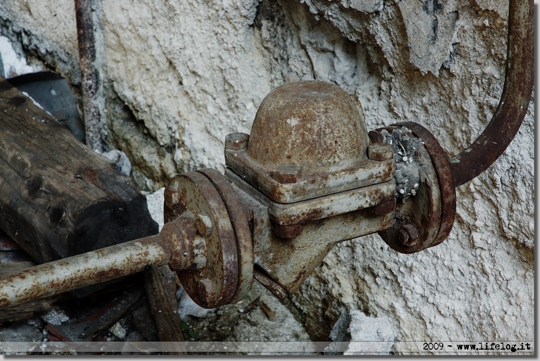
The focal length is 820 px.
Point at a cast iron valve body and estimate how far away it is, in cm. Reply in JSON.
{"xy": [303, 183], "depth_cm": 64.1}
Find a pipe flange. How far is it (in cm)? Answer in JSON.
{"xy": [214, 235], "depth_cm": 64.5}
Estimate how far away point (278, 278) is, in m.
0.687
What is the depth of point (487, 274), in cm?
85.2
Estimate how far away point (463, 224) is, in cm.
87.3
